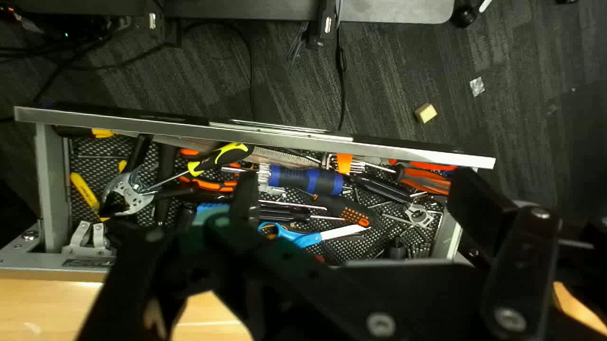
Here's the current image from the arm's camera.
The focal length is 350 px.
Query: What would the blue-black handle measure tip to tip, in centimetres? Digits only.
Result: 11.8
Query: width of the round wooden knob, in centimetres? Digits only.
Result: not in this picture
